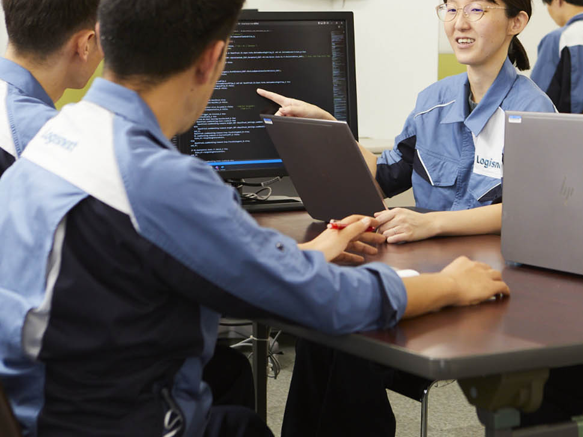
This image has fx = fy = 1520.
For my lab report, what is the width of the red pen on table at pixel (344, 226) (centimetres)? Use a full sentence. The span of the red pen on table at pixel (344, 226) from edge to edge is 0.9 cm.
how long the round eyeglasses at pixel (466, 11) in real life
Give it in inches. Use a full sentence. At its longest, the round eyeglasses at pixel (466, 11) measures roughly 5.7 in.
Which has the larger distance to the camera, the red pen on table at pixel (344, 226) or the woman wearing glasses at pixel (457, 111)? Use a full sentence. Looking at the red pen on table at pixel (344, 226) and the woman wearing glasses at pixel (457, 111), the one further back is the woman wearing glasses.
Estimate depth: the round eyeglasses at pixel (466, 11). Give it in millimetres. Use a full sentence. Seen from the camera, the round eyeglasses at pixel (466, 11) lies at a depth of 3134 mm.
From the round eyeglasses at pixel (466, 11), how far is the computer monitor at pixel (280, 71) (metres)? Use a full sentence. A straight line from the round eyeglasses at pixel (466, 11) to the computer monitor at pixel (280, 71) would be 0.417 m long.
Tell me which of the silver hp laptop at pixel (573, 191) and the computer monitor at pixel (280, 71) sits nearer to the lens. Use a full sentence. Weighing the silver hp laptop at pixel (573, 191) against the computer monitor at pixel (280, 71) for camera distance, the nearer is the silver hp laptop.
